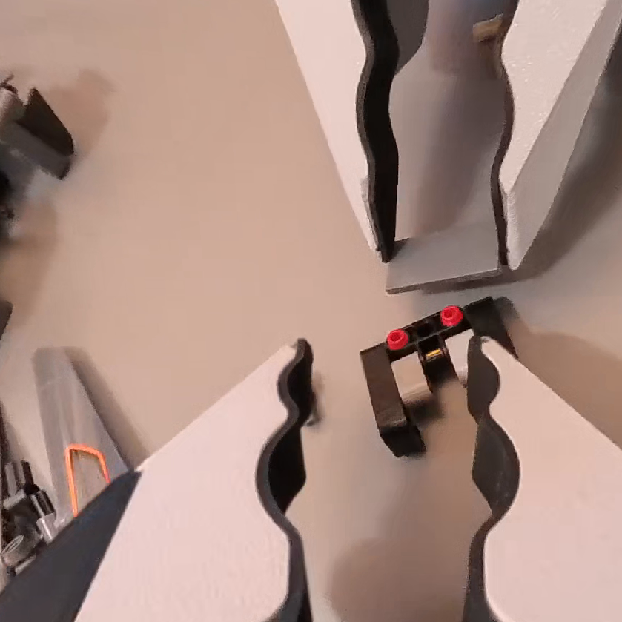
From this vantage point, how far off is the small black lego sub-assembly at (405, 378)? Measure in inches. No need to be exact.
About 6 in
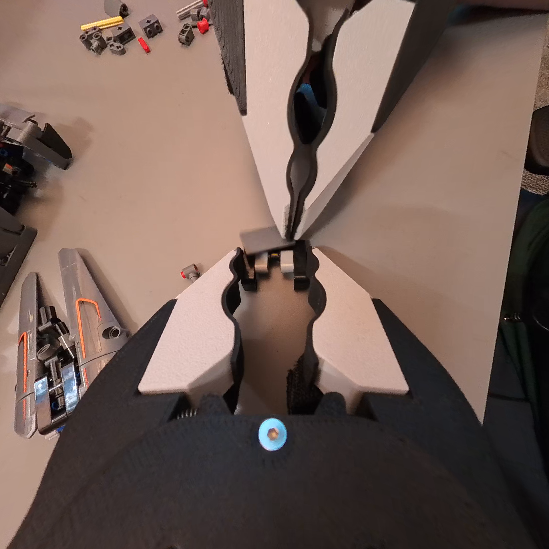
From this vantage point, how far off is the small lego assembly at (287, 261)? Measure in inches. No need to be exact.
About 5 in
